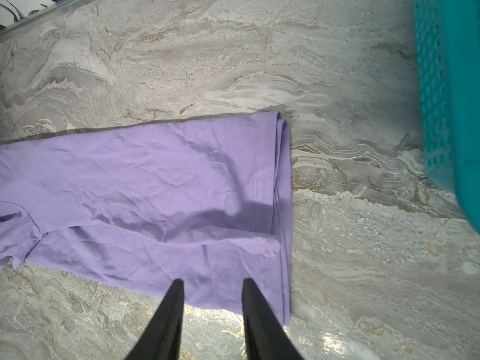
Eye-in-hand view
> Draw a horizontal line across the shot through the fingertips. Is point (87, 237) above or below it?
Above
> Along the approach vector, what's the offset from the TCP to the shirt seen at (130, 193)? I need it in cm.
19.8 cm
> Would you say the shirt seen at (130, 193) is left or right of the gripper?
Left
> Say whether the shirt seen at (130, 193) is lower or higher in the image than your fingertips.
Higher
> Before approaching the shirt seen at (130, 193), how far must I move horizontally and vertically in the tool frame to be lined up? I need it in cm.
13.0 cm left / 6.9 cm down
